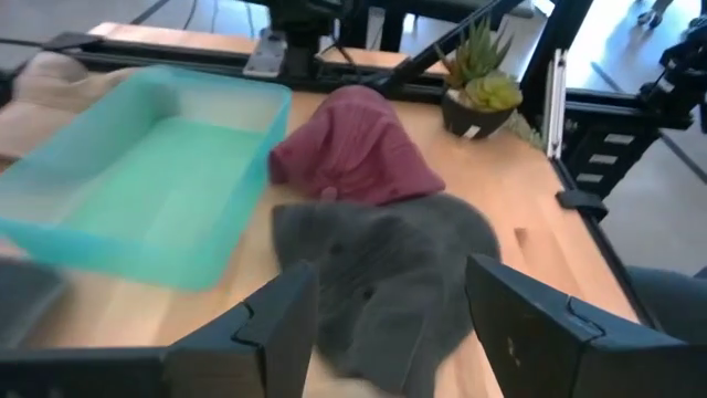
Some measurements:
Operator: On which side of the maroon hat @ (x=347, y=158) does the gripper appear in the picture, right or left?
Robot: right
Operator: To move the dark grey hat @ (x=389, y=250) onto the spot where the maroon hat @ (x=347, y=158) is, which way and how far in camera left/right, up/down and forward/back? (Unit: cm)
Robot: left 3.7 cm; up 8.6 cm; forward 9.1 cm
